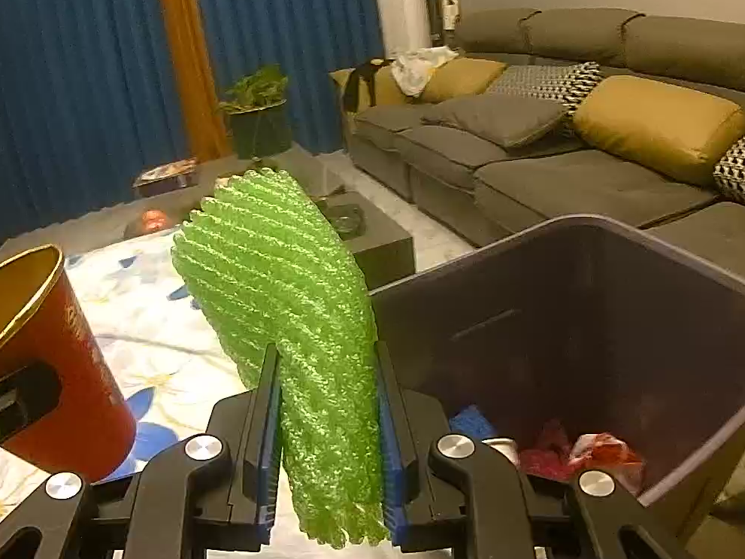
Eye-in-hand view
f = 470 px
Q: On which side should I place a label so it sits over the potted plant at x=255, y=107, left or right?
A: Left.
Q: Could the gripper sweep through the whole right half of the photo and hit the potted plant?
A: No.
